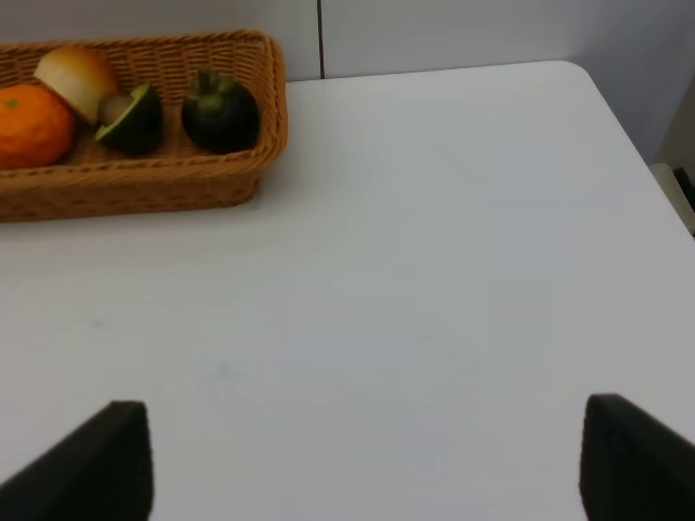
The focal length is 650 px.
What depth would a depth sensor at the camera report for the tan basket seen at (x=164, y=186)? Report lengths in centimetres. Maybe 51 cm.
Work out how far the point at (x=253, y=408) is from the tan basket seen at (x=164, y=186). Report lengths in centimetres. ~19 cm
how far is the point at (x=185, y=341) from the point at (x=213, y=33) in real life
Report lengths in centimetres. About 31 cm.
Where along the depth axis is the point at (x=253, y=408), counting from the camera? Report lengths in centimetres. Approximately 42 cm.
